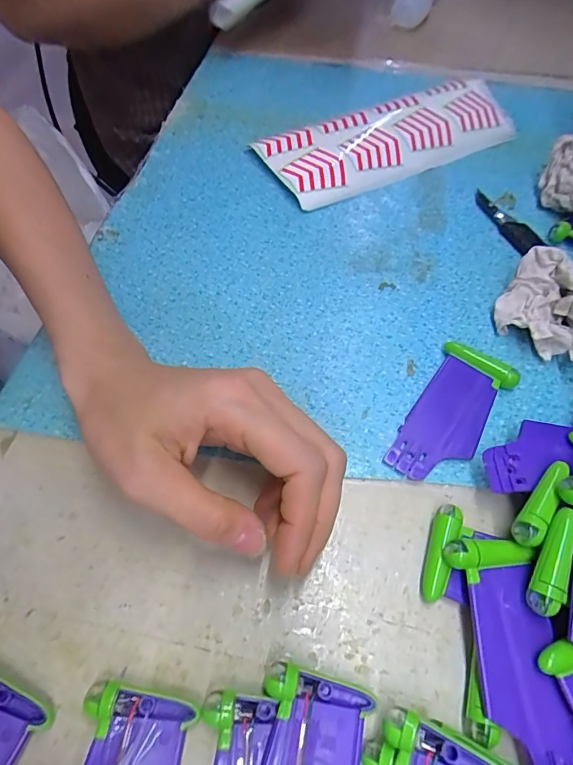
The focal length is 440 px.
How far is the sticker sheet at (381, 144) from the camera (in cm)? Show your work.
Edge pixels: (275, 176), (501, 108)
True span ≈ 20.0 cm
Apparent span = sqrt((501 - 275)^2 + (176 - 108)^2) = 236 px
Depth = focal length * true span / apparent span = 440 * 20.0 / 236 = 37.3 cm
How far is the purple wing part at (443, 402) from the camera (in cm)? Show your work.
Edge pixels: (482, 352), (412, 481)
True span ≈ 8.0 cm
Apparent span = sqrt((482 - 412)^2 + (481 - 352)^2) = 147 px
Depth = focal length * true span / apparent span = 440 * 8.0 / 147 = 23.9 cm
